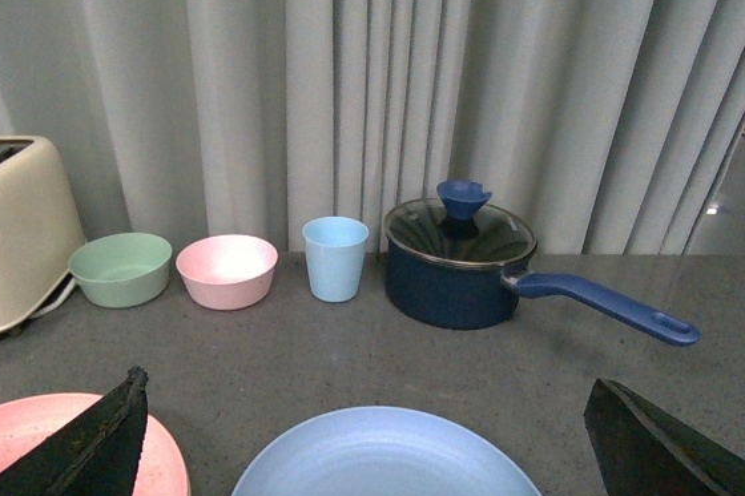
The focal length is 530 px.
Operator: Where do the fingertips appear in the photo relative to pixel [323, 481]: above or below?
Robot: above
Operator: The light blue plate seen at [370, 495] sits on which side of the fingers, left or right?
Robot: right
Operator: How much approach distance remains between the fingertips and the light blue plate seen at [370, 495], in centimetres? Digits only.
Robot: 18.1
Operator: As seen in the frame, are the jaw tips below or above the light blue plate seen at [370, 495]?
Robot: above
